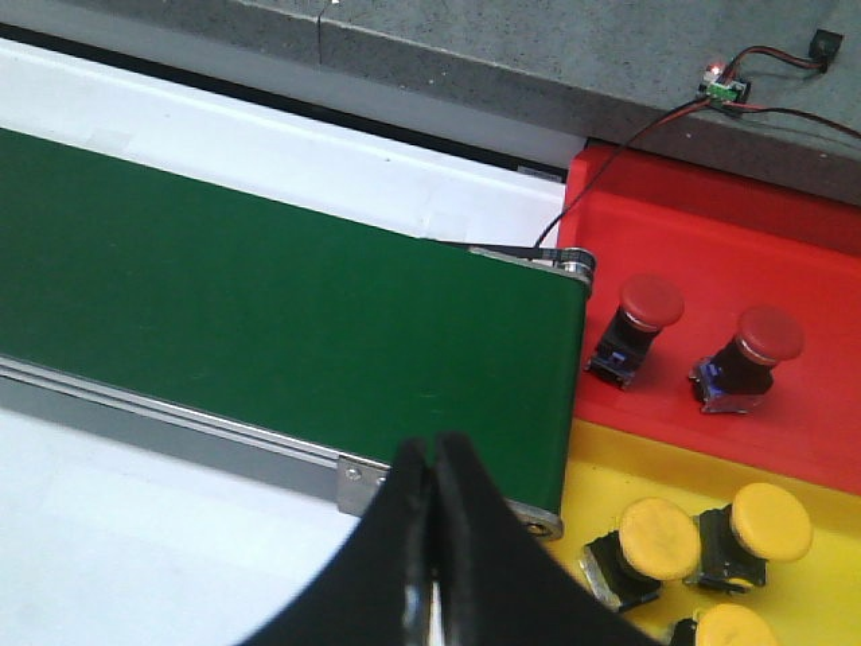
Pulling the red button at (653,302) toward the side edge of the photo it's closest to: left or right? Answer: right
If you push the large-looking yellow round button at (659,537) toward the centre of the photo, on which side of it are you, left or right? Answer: right
